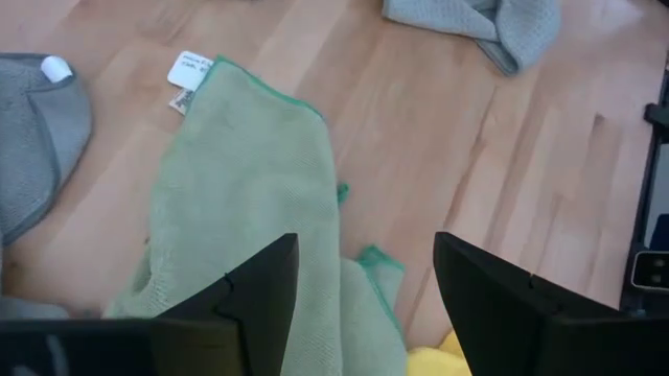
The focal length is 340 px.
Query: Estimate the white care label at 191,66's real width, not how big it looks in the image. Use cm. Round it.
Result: The white care label at 191,66: about 3 centimeters.
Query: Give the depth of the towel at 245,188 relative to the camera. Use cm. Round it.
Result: The depth is 26 centimeters.
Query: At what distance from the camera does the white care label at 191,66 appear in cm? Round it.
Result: I'd say 29 centimeters.
